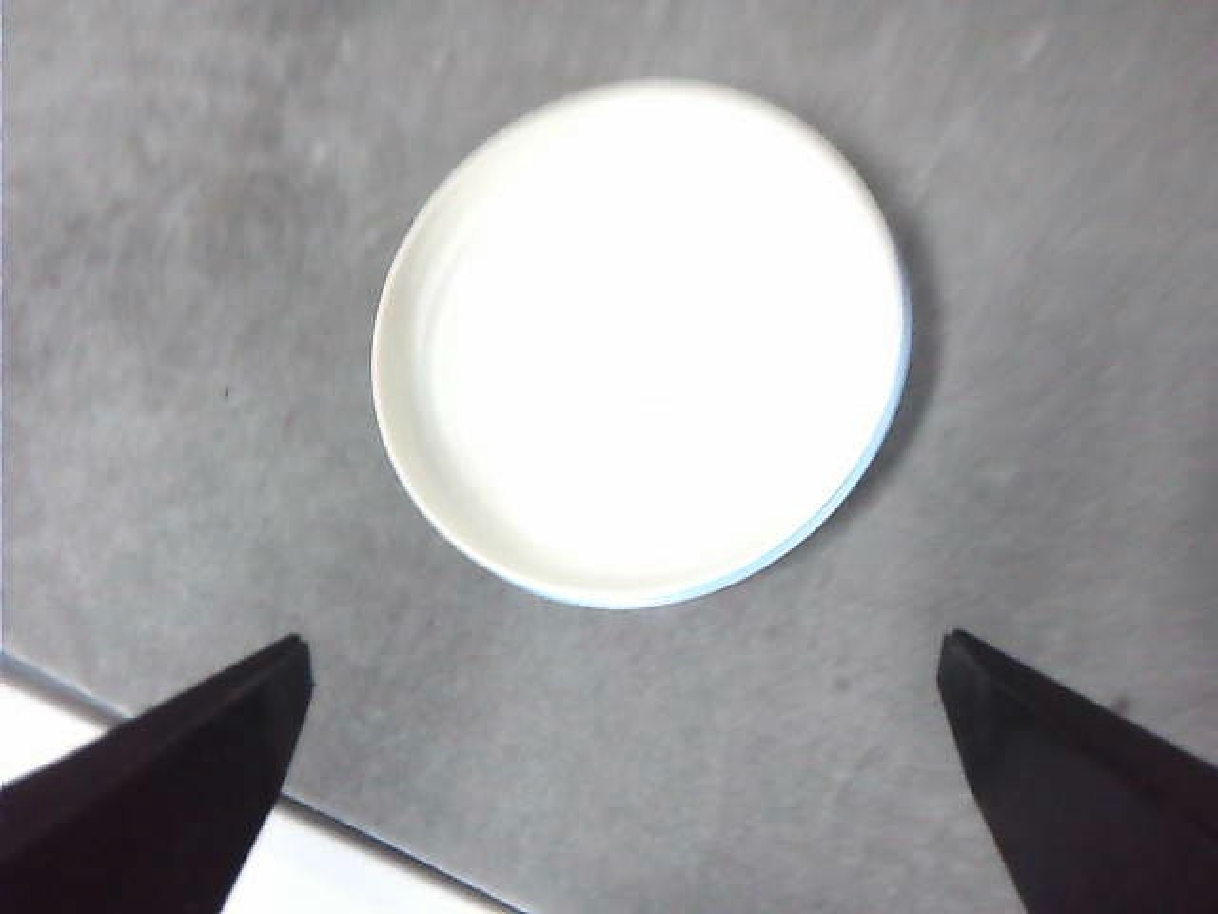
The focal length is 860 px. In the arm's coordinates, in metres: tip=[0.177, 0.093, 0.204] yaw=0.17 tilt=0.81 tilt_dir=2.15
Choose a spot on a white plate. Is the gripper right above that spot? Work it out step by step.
White plate: pixel (638, 334)
Spot straight below the gripper: (840, 728)
Offset right in the picture ~ -0.067 m
Offset up in the picture ~ 0.153 m
Picture right, in the arm's axes = (cos(yaw), sin(yaw)) = (cos(0.17), sin(0.17)) = (0.986, 0.169)
Picture up, in the arm's axes = (-sin(yaw), cos(yaw)) = (-0.169, 0.986)
Move = offset right * picture right + offset up * picture up = -0.067 * (0.986, 0.169) + 0.153 * (-0.169, 0.986) = (-0.092, 0.140) m
New position = tip + move = (0.177, 0.093) + (-0.092, 0.140) = (0.085, 0.233) m
Length of the move = sqrt((-0.092)**2 + 0.140**2) = 0.168 m
Lined up (within 0.02 m)? 0.168 >= 0.02, so no
